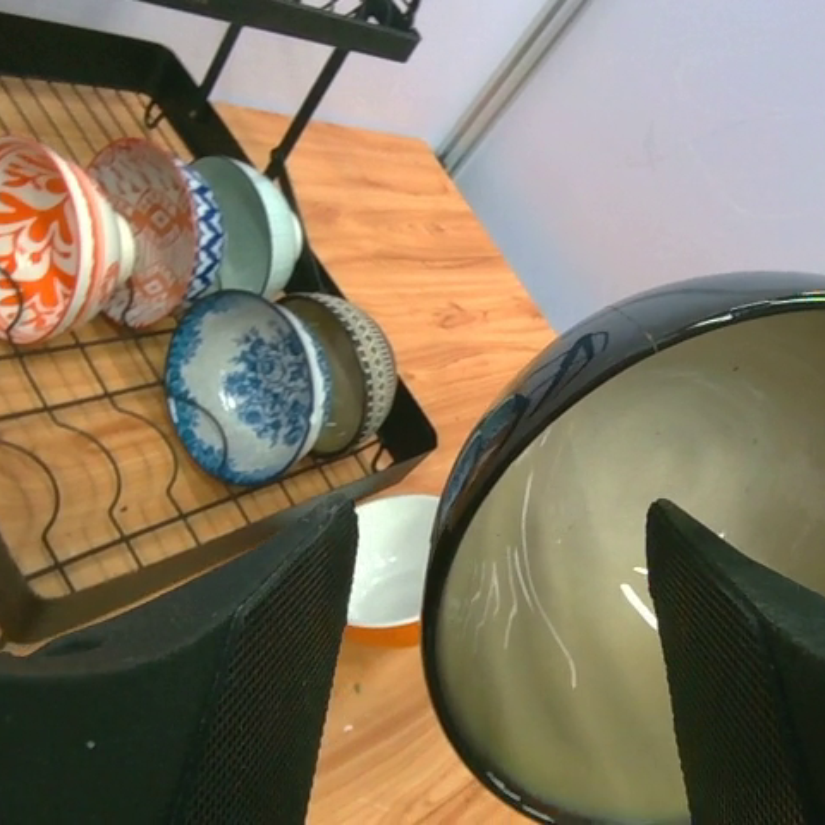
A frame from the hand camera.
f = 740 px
### Is the breadth of the blue-patterned bowl located at (x=244, y=361) smaller than 20 cm?
Yep

### What's the distance from my viewpoint to the blue-patterned bowl located at (x=244, y=361)? Reply in plain English.
Roughly 47.2 cm.

### How far off is the dish rack from whoever took this picture? Reply in plain English.
About 41.8 cm from the camera.

